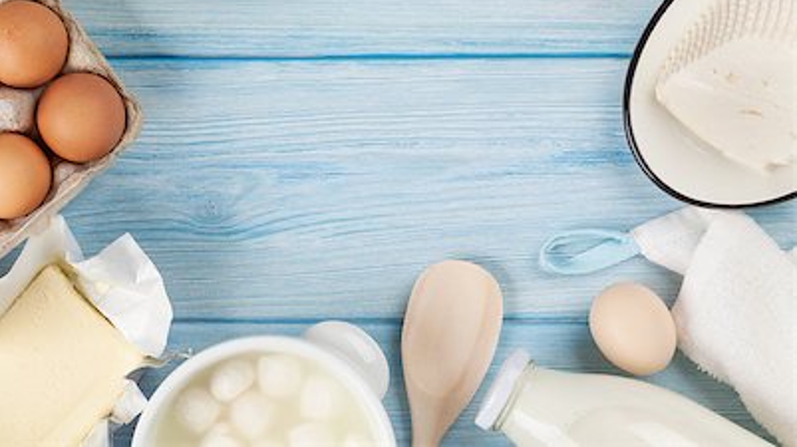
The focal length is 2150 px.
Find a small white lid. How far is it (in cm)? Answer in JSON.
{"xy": [501, 390], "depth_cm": 108.0}
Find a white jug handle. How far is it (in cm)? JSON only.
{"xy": [354, 352], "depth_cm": 112.1}
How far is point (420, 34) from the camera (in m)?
1.144
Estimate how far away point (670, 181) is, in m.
1.117
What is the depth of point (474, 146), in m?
1.148
